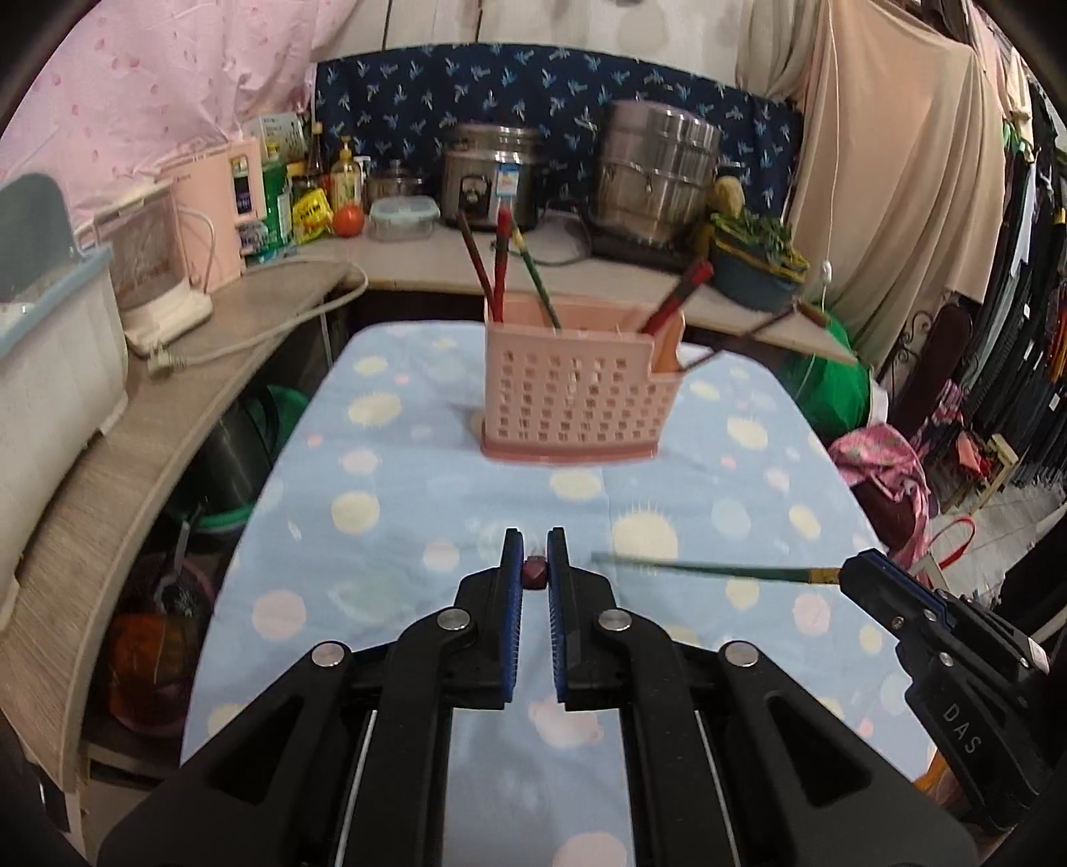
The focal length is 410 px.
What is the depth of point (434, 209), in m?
0.779
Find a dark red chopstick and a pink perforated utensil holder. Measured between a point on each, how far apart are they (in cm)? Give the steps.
Dark red chopstick: at (698, 272), depth ≈ 28.7 cm
Pink perforated utensil holder: at (583, 393), depth ≈ 35.5 cm
Offset across the image ≈ 12.5 cm
Depth offset = 35.5 - 28.7 = 6.8 cm
Total distance = sqrt(offset across the image^2 + depth offset^2) = sqrt(12.5^2 + 6.8^2) = 14.2 cm
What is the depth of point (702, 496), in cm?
38.8
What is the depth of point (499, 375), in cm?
34.1
